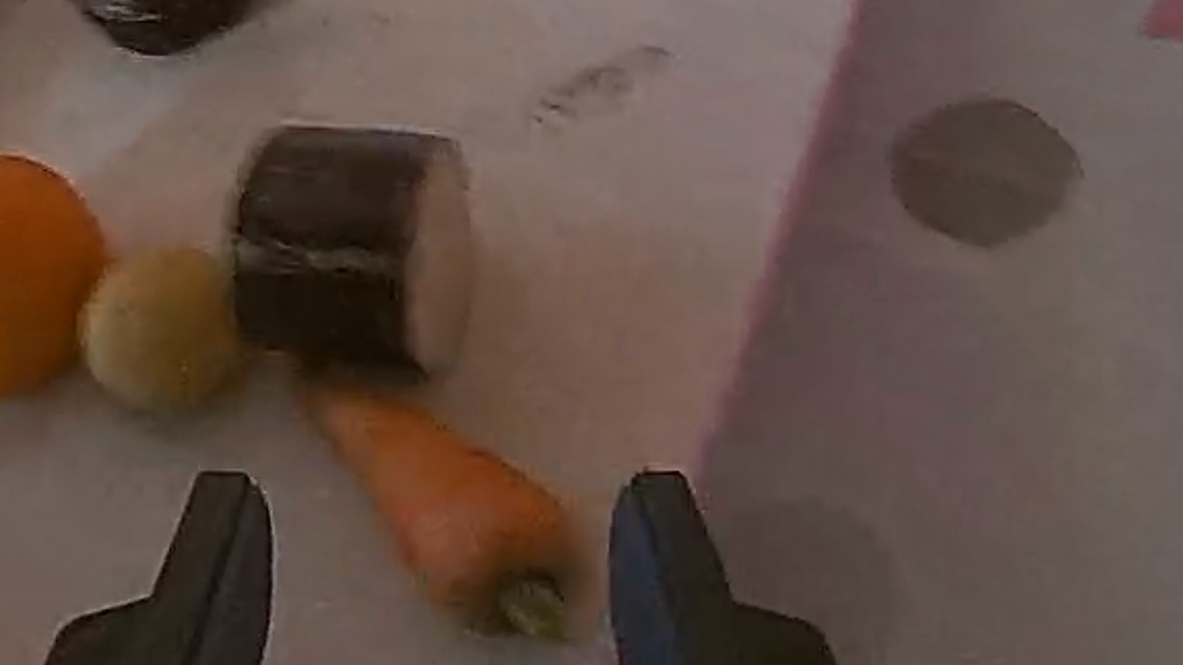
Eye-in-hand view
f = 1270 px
Question: Does the dark cut cylinder need to move down or up in the image so that it reaches the carrot?
Answer: down

Question: right or left: to end up in the horizontal centre of the frame, which way does the dark cut cylinder move?
Answer: right

Question: Is the carrot narrow enough for the robot's fingers, which open to 30 millimeters?
Answer: yep

